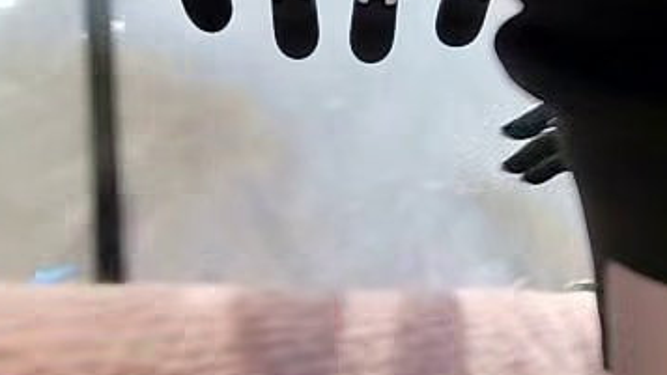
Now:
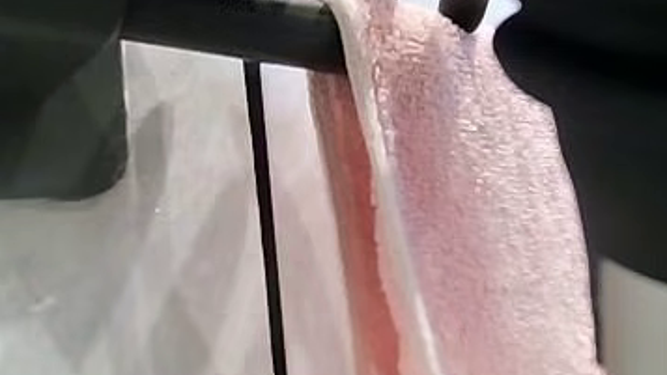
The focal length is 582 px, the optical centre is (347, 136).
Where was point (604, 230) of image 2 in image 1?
on the gripper
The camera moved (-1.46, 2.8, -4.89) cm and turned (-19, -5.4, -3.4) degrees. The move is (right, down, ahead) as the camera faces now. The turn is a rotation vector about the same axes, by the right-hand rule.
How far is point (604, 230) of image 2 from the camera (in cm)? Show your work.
Match in image 1: it moves with the camera, so can't triangulate
Depth ≈ 7.4 cm
